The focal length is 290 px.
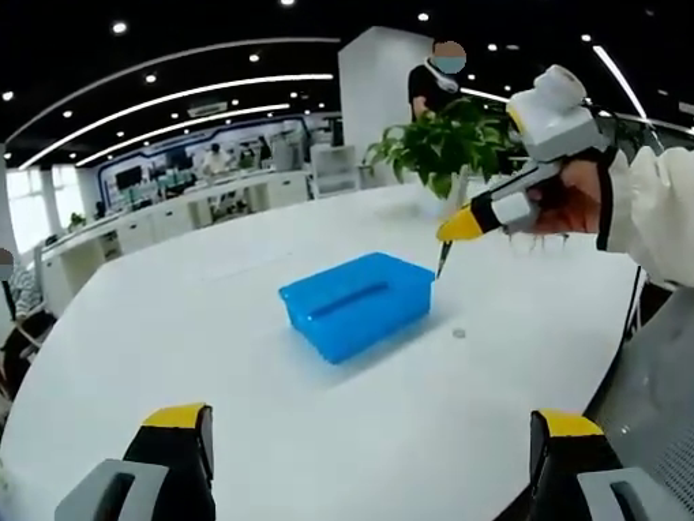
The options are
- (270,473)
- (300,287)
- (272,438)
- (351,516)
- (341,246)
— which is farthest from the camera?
(341,246)

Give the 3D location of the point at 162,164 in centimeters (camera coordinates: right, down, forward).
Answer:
(-362.0, -187.8, 456.2)

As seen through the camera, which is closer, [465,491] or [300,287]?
[465,491]

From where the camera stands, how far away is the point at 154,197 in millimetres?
4371

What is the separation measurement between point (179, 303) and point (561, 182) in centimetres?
58.3

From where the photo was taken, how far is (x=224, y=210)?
4358mm

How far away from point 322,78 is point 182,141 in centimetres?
303.2

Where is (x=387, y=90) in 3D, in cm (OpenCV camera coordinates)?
(40.9, -190.1, 279.5)

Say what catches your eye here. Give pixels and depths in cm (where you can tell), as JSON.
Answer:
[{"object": "tweezers", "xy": [443, 258]}, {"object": "potted plant", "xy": [449, 142], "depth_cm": 64.1}, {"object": "container", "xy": [356, 303]}]

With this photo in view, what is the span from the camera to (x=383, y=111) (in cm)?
287.5

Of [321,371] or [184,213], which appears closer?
[321,371]

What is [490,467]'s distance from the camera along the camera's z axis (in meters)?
0.155

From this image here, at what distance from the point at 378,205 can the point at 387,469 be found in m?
0.877

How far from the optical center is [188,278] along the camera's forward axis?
1.868 ft

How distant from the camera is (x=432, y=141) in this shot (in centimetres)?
65.4

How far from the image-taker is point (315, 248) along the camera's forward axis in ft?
2.093

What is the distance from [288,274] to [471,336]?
0.343 meters

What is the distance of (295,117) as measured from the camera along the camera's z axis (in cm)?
534.7
